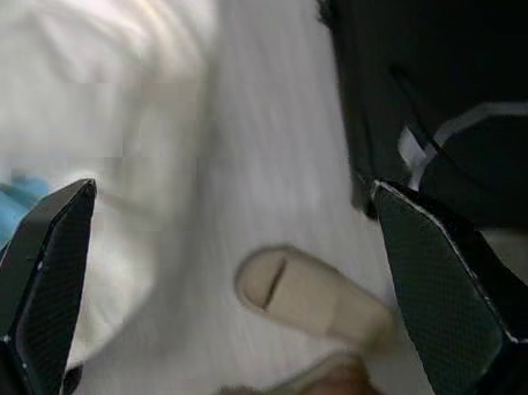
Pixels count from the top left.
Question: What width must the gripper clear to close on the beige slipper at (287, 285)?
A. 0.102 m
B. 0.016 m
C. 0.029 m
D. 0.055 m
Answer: A. 0.102 m

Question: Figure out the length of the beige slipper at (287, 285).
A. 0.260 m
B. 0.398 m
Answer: A. 0.260 m

